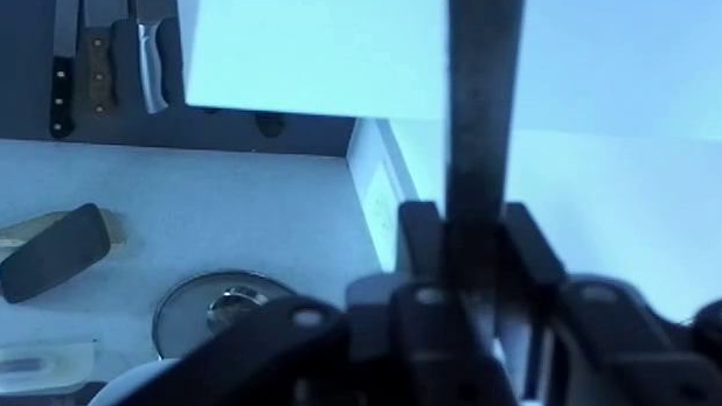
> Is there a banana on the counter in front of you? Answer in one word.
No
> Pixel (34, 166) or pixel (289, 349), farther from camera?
Pixel (34, 166).
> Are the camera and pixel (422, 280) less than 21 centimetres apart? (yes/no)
Yes.
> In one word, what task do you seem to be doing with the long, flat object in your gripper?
Holding
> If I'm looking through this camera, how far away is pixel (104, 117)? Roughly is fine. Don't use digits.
One hundred two centimetres.
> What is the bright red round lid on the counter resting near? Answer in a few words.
The lid isn't red; it's greyish with a shiny knob.
